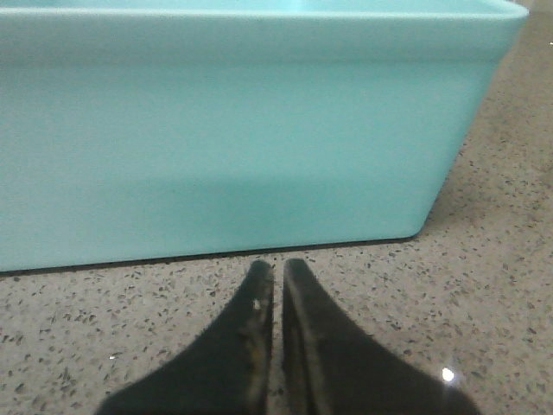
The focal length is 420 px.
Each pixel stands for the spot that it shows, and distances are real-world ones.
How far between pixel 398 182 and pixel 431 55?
0.053 meters

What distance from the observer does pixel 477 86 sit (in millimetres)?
150

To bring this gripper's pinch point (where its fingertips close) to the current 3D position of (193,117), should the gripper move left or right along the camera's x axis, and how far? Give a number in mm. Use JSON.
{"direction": "left", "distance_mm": 27}

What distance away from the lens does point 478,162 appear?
26.7cm

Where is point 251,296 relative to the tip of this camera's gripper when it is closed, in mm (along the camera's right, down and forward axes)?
(-5, -11, -27)

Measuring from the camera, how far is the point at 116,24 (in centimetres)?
11.6

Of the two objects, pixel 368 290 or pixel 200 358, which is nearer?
pixel 200 358

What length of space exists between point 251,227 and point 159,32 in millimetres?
86

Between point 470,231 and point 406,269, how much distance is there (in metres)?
0.047

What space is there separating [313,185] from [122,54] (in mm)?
82

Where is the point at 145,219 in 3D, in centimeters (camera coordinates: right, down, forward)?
(-5.1, 1.1, 16.4)

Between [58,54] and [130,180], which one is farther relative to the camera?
[130,180]

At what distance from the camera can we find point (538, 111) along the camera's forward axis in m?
0.336

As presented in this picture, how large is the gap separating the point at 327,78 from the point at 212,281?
0.311 feet

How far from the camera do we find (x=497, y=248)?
0.663 feet

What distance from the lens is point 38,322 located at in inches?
6.22

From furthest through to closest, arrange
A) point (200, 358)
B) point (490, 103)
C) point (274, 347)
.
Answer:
point (490, 103)
point (274, 347)
point (200, 358)

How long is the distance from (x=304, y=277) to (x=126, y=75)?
0.079 meters

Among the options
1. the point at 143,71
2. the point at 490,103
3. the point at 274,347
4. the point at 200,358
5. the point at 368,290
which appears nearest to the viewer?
the point at 200,358

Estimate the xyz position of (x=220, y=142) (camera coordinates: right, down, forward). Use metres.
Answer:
(-0.019, -0.016, 0.147)

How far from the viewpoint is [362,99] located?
145mm

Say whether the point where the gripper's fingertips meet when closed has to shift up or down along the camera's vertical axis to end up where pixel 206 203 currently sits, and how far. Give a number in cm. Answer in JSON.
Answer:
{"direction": "up", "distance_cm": 2.8}

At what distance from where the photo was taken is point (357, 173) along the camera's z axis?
16.6 centimetres

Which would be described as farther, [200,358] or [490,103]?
[490,103]

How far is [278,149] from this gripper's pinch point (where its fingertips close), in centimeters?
6.0

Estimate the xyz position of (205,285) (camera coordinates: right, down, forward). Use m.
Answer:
(-0.030, 0.039, 0.176)

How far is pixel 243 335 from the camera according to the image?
0.242ft
